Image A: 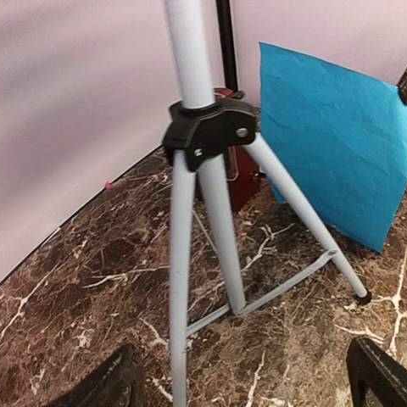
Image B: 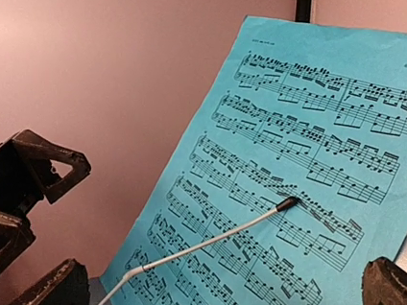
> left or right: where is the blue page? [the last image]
right
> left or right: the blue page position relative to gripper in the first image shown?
right
